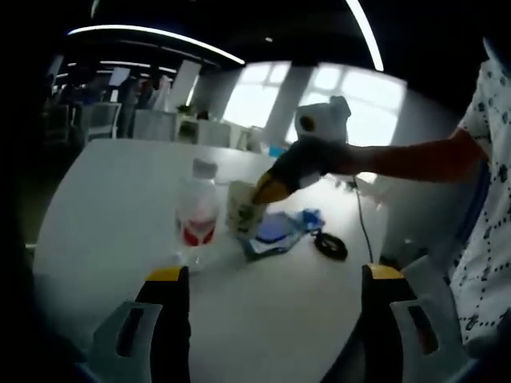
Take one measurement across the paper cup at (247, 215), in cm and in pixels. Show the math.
True size ≈ 8.1 cm
Opposite edges: (247, 183), (247, 238)
Size in the image = 238 - 183 = 55 px
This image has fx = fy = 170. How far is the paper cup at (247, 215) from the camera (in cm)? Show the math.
Depth = focal length × true size / size in the image = 170 × 8.1 / 55 = 25.0 cm
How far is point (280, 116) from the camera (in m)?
3.058
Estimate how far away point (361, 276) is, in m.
0.367
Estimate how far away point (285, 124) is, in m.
3.011
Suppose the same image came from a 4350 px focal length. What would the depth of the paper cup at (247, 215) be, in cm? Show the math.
Depth = focal length × true size / size in the image = 4350 × 8.1 / 55 = 640.6 cm
